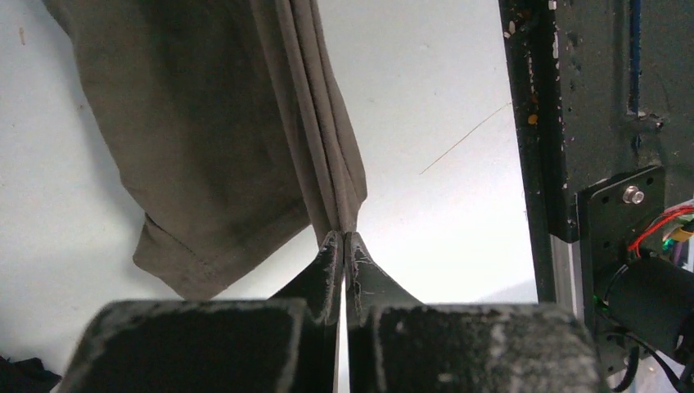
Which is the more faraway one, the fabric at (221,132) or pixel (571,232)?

pixel (571,232)

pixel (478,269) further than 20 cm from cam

Yes.

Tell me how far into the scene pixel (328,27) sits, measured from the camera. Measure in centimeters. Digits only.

19.2

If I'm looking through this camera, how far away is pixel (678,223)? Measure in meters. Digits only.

0.289

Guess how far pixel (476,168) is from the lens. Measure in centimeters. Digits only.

24.1

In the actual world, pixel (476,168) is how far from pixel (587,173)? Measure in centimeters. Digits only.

9.3

